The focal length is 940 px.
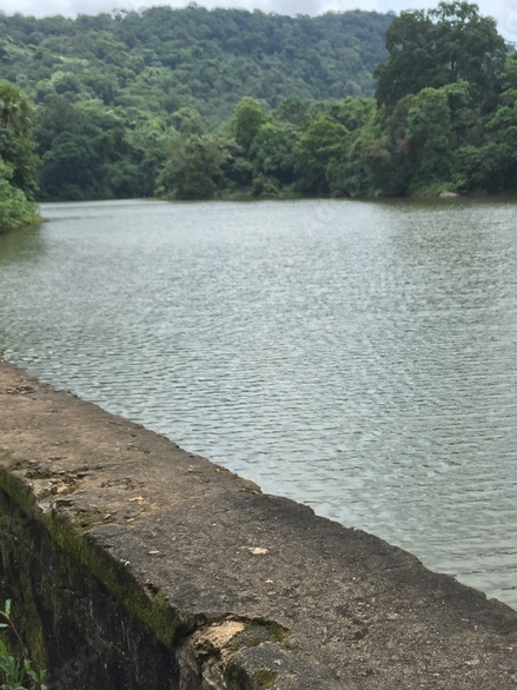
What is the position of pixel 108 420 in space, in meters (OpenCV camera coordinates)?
(-0.56, 0.29, 3.58)

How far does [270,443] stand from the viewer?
27.8 feet

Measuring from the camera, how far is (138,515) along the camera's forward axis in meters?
2.40

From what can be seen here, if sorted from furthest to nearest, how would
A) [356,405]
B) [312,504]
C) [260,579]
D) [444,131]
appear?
[444,131] > [356,405] > [312,504] > [260,579]

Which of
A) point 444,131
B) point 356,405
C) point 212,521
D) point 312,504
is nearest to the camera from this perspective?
point 212,521

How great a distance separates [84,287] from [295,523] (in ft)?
60.8

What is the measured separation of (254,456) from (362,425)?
1130mm

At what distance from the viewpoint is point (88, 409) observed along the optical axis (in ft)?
12.5

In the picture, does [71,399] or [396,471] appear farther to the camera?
[396,471]

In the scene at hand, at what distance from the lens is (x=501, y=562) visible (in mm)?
5803

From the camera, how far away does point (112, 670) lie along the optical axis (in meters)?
2.06

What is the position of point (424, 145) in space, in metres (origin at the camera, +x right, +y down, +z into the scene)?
(11.08, -13.31, 62.54)

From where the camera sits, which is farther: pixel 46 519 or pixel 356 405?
pixel 356 405

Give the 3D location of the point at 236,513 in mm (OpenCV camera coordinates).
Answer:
(-57, 440, 2457)

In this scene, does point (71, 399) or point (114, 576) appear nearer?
point (114, 576)

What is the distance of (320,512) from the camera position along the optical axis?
666 centimetres

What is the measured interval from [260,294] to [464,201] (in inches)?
1419

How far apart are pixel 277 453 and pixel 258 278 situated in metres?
12.4

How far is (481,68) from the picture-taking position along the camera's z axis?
68480mm

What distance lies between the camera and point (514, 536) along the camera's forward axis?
20.1 feet

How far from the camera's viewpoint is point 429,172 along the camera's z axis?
6248 centimetres

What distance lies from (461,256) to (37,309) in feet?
33.3

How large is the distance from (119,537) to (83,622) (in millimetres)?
216
